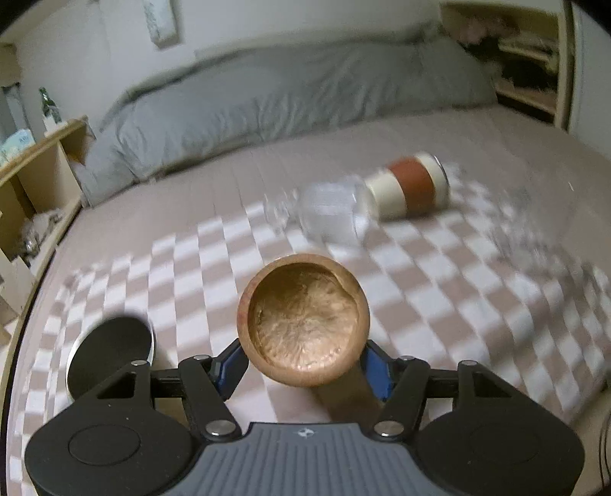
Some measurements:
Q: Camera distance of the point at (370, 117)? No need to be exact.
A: 0.91 m
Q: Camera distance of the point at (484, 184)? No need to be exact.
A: 0.54 m
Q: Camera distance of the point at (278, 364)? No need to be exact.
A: 0.11 m
